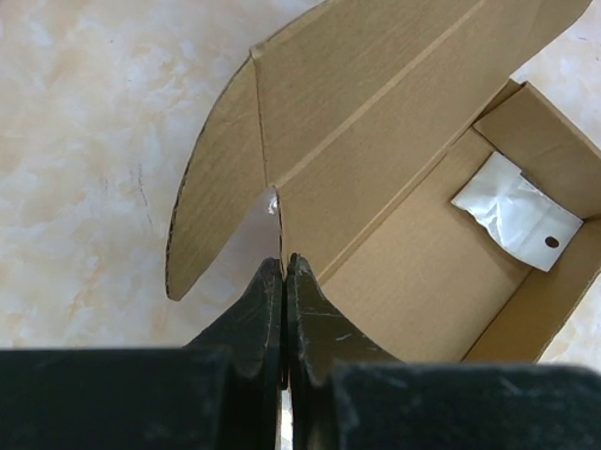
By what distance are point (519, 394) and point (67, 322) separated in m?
0.24

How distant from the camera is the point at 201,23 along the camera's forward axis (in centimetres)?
27.7

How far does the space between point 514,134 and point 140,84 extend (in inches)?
8.78

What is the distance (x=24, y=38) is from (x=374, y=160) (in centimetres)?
21.1

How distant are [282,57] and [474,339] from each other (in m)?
0.22

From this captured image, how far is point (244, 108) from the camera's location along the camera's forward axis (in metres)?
0.11

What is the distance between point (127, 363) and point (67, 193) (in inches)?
9.23

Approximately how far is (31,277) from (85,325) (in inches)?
1.42

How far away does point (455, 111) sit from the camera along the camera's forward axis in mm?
221

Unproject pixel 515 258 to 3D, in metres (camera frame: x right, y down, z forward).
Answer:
(0.131, 0.020, 0.289)

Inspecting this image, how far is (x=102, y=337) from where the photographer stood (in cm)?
22.9

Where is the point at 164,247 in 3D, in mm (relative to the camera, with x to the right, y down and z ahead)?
(-72, 12, 245)

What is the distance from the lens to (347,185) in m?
0.18

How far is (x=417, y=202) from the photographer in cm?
28.3

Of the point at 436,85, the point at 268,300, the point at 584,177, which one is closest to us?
the point at 268,300

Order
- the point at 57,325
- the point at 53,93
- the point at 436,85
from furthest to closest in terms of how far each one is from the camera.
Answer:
the point at 53,93 → the point at 57,325 → the point at 436,85

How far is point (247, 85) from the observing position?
10.5 cm

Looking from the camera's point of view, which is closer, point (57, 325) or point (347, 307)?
point (57, 325)

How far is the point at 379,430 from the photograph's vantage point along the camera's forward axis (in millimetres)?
31

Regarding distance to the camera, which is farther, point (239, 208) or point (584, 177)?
point (584, 177)

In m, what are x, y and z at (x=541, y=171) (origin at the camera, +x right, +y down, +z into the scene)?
(0.148, -0.033, 0.289)

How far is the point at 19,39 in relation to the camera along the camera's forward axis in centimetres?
25.0
